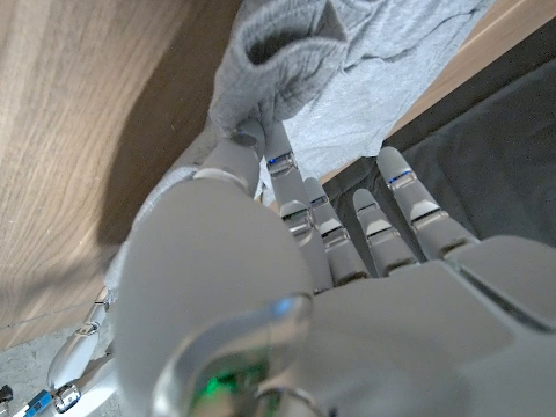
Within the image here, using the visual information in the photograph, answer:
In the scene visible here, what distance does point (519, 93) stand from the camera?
1.613 ft

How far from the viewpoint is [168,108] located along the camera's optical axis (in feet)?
0.80

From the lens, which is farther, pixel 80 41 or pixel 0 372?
pixel 0 372

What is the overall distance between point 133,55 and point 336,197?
1.921ft

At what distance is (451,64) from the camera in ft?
1.42

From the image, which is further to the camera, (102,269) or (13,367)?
(13,367)

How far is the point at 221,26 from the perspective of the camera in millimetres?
198

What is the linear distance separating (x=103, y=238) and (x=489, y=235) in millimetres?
709

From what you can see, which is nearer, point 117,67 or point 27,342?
point 117,67

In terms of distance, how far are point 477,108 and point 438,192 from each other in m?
0.17

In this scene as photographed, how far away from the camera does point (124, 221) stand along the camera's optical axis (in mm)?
385

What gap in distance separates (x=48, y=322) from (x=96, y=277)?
0.26 m

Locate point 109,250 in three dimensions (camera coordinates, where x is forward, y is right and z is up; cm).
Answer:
(44.7, -29.1, -6.8)

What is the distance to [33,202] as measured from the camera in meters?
0.27

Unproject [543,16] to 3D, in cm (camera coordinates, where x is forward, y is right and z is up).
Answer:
(44.2, 45.2, 29.8)

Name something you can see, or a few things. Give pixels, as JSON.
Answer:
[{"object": "grey fabric", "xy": [276, 52]}]

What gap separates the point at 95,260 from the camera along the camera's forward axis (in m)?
0.45

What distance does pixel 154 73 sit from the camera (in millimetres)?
208
